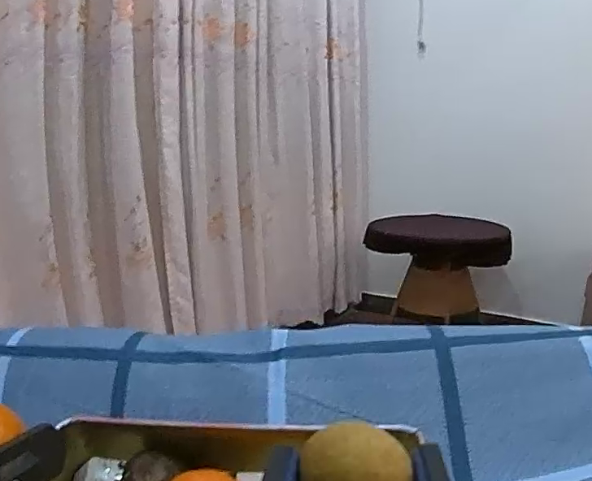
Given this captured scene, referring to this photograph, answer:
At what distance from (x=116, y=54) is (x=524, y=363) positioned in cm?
131.5

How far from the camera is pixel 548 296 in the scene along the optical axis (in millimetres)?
2214

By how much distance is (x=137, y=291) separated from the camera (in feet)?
4.599

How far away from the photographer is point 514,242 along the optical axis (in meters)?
2.273

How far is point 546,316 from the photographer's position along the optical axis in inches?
87.85

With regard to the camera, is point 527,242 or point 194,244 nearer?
point 194,244

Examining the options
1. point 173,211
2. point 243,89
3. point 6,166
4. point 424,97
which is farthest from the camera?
point 424,97

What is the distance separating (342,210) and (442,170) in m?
0.541

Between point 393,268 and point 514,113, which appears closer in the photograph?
point 514,113

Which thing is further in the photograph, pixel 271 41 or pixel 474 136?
pixel 474 136

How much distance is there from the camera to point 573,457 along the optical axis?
0.230 metres

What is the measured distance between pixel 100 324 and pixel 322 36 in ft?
5.057

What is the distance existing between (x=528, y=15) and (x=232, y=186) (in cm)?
157.9

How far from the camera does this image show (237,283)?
1825mm

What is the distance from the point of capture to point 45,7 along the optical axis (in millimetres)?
1083

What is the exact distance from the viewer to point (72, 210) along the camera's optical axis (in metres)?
1.260

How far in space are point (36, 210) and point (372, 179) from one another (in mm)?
1791

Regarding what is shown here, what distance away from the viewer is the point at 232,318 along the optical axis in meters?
1.828

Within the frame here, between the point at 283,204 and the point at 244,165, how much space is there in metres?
0.302

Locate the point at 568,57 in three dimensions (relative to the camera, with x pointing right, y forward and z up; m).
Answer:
(1.205, 1.947, 0.907)

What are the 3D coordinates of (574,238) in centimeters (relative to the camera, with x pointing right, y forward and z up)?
(130.4, 210.2, 5.4)

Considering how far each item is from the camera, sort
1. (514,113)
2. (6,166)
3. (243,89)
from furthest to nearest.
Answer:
(514,113) > (243,89) > (6,166)

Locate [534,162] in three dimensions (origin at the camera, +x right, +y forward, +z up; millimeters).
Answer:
(1102, 2146, 404)
